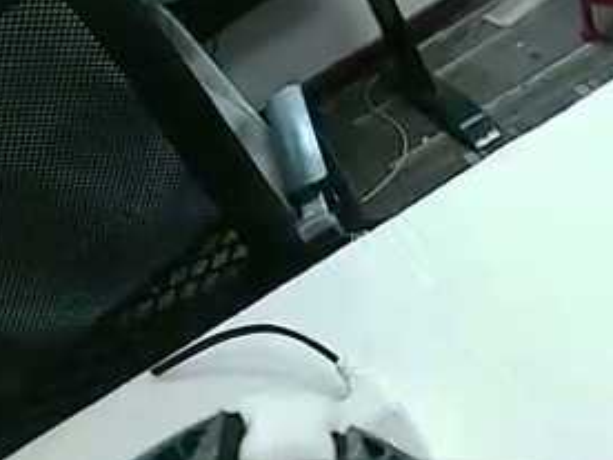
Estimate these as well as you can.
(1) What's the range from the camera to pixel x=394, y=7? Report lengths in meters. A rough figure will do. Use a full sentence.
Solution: From the lens, pixel x=394, y=7 is about 2.14 m away.
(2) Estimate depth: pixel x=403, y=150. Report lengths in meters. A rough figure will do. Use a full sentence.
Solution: Pixel x=403, y=150 sits 2.08 m from the camera.
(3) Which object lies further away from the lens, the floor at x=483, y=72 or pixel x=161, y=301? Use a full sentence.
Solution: When the floor at x=483, y=72 and pixel x=161, y=301 are compared by camera distance, the farther is the floor at x=483, y=72.
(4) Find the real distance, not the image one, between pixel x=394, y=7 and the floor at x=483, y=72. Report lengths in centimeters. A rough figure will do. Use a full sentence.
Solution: The floor at x=483, y=72 lies at a distance from pixel x=394, y=7 of about 24 cm.
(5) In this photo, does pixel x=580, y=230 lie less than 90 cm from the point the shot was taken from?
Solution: yes
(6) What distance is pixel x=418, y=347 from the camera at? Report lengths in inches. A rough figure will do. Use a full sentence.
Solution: From the lens, pixel x=418, y=347 is about 17 in away.
